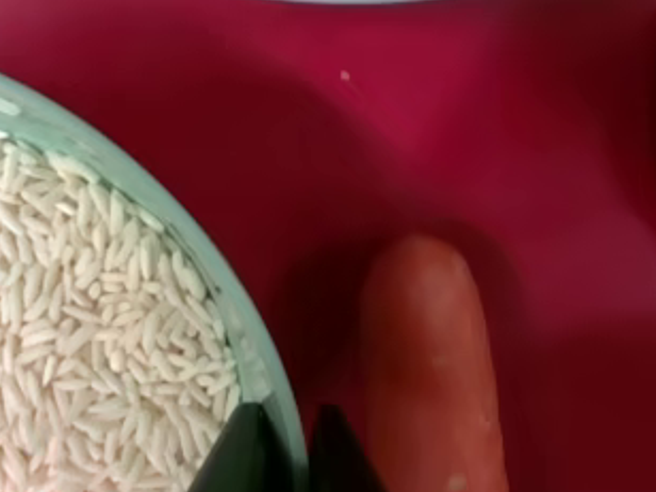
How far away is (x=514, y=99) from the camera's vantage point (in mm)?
120

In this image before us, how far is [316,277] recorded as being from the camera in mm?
124

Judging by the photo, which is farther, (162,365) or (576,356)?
(576,356)

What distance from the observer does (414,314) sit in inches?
4.44

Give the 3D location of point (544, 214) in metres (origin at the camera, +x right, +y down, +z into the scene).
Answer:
(0.039, -0.006, 0.127)

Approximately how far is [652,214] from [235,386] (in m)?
0.082

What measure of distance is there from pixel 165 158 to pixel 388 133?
1.51 inches

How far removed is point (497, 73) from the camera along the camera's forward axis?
4.67 inches

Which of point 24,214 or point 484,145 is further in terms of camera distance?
point 484,145

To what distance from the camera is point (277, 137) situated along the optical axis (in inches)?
4.58

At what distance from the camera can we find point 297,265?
0.402 feet

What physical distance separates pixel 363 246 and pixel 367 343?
17 mm

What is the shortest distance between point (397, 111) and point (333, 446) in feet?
0.198

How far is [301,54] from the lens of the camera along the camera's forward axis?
4.46 inches

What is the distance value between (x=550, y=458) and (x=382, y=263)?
2.19 inches

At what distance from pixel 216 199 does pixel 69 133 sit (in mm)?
30

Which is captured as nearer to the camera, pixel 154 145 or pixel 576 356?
pixel 154 145

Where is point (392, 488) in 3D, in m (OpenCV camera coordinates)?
(0.010, 0.039, 0.116)

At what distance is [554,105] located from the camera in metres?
0.121

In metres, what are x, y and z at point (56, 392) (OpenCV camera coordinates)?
(-0.042, 0.022, 0.106)

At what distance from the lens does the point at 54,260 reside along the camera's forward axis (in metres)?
0.102
